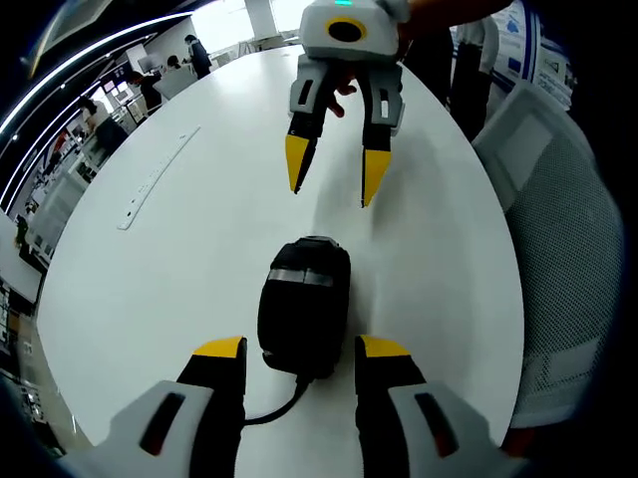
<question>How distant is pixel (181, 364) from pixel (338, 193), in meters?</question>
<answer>About 0.246 meters.</answer>
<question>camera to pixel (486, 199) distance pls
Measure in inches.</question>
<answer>Pixel (486, 199) sits about 7.9 inches away.</answer>
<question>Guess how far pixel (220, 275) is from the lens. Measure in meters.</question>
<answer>Somewhere near 0.195 meters.</answer>
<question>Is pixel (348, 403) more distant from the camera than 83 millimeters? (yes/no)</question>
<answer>Yes.</answer>
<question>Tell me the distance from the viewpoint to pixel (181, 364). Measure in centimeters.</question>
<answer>It's roughly 15.0 centimeters from the lens.</answer>
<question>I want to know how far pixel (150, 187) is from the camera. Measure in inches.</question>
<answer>About 11.9 inches.</answer>
